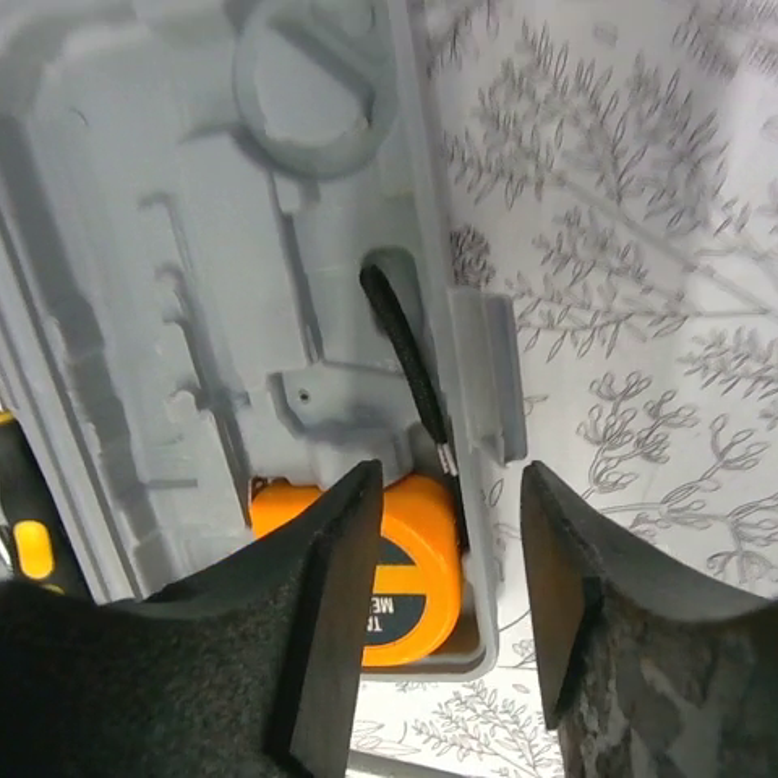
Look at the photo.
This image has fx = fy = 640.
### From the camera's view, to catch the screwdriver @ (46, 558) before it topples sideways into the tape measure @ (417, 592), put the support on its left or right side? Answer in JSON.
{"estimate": "right"}

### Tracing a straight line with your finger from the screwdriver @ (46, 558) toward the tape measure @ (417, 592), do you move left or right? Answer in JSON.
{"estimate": "right"}

